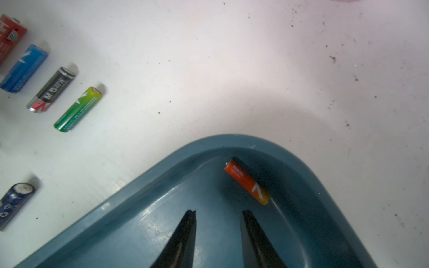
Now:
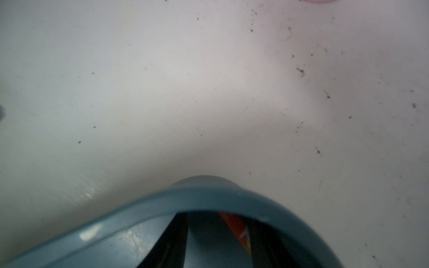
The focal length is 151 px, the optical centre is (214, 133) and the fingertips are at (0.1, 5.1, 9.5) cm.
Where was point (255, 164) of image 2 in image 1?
[294, 133]
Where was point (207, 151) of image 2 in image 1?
[256, 122]
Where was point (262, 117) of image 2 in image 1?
[300, 96]
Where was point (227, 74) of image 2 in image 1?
[271, 61]
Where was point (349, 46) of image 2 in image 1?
[375, 37]
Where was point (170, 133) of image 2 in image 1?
[227, 107]
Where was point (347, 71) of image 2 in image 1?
[374, 57]
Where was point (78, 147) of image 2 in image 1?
[158, 116]
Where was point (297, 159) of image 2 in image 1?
[329, 131]
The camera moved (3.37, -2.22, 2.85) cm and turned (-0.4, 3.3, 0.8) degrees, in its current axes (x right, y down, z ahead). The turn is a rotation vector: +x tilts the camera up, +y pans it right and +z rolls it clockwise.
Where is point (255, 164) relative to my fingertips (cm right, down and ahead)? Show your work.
In image 1: (294, 133)
Lens distortion: small, but non-square pixels can throw off triangulation
Depth ~ 10.9 cm
Right of the camera ~ 2.9 cm
Down from the camera ~ 2.1 cm
Offset = (right, down, depth) - fingertips = (2.9, 2.1, 10.9) - (0.1, 5.1, 9.5) = (2.8, -3.0, 1.4) cm
Is that point where the fingertips would close? no
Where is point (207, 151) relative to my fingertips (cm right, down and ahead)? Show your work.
In image 1: (256, 122)
Lens distortion: small
Without the rotation = (256, 122) rotated by (0.4, -3.3, -0.8) degrees = (247, 121)
Parallax in x = 247 - 207 = 40 px
Pixels from centre = 247 - 214 = 33 px
Depth = (focal length * move right - pixels from centre * move ahead) / parallax = (151 * 3.37 - 33 * 2.85) / 40 = (508.87 - 94.05) / 40 = 414.82 / 40 = 10.4 cm
Right of the camera = (x - centre x) * depth / focal length = (207 - 214) * 10.4 / 151 = -0.5 cm
Down from the camera = (y - centre y) * depth / focal length = (151 - 133) * 10.4 / 151 = 1.2 cm
Offset = (right, down, depth) - fingertips = (-0.5, 1.2, 10.4) - (0.1, 5.1, 9.5) = (-0.6, -3.9, 0.9) cm
Is that point where the fingertips would close? no
